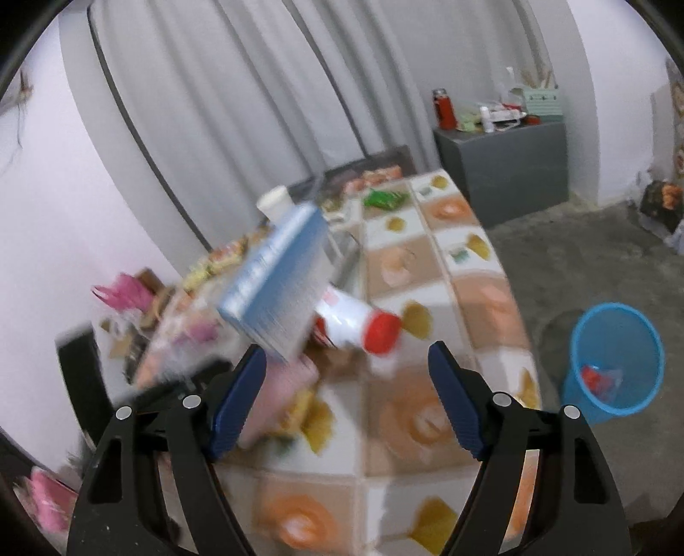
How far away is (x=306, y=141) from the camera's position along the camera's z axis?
1055 millimetres

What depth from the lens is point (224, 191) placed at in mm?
1208

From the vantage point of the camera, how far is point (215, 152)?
41.66 inches

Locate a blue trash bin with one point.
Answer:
(611,364)

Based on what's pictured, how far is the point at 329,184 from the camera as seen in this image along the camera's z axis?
0.852 metres

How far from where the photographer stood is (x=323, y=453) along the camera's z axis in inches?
7.49

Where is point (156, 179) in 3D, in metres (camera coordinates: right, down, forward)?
(-1.097, -0.575, 1.138)

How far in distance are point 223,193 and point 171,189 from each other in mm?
367

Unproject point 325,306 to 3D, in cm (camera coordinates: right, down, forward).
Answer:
(-2.1, 2.4, 23.9)

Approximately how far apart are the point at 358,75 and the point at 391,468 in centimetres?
115.1

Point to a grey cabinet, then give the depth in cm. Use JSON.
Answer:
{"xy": [509, 167], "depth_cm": 80.7}

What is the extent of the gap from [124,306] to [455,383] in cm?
146.5

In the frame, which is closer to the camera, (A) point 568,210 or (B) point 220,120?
(A) point 568,210

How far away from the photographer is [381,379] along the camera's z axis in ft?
0.724

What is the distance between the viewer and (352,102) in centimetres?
85.7

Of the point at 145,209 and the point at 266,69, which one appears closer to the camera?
the point at 266,69

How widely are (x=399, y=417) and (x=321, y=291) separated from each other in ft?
0.427

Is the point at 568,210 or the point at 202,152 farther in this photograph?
the point at 202,152

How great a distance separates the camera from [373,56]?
742 millimetres
